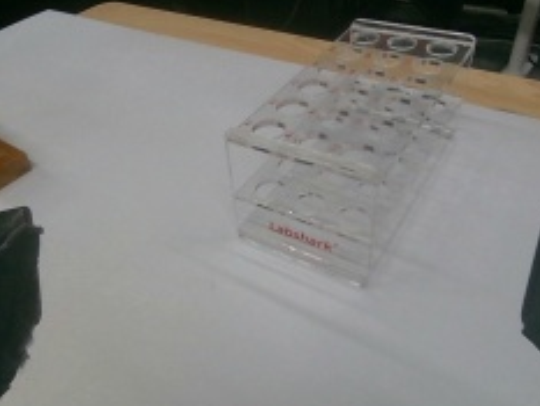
[INFO] the spot at pixel (457, 117) distance from viewpoint (inches): 14.9
[INFO] depth reading for the spot at pixel (93, 258) (inches): 11.3
[INFO] depth to the spot at pixel (256, 228) (inches): 11.1
